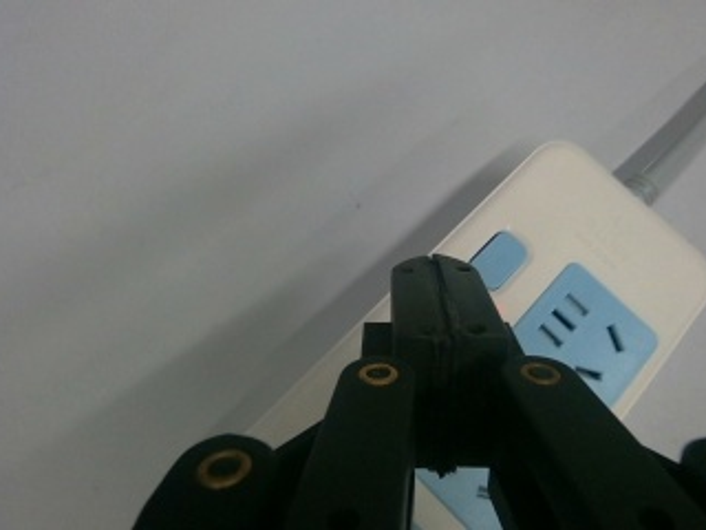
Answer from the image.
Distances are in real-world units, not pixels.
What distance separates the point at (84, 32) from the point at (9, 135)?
1.9 in
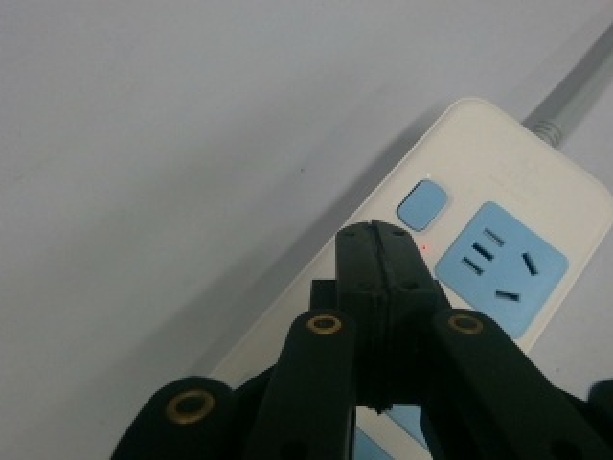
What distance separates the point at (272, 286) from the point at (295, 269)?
0.4 in
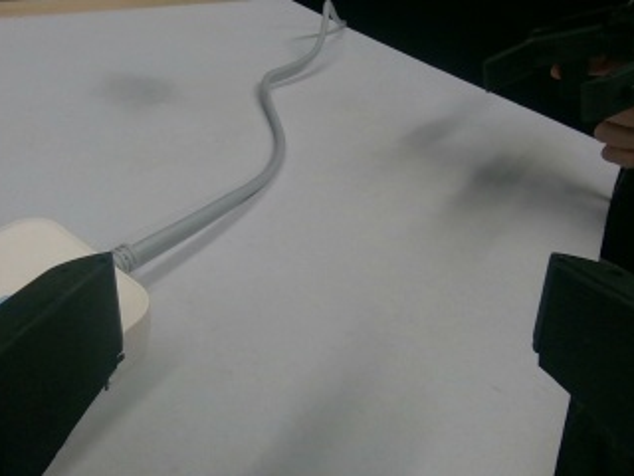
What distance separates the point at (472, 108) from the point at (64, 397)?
19.8 in
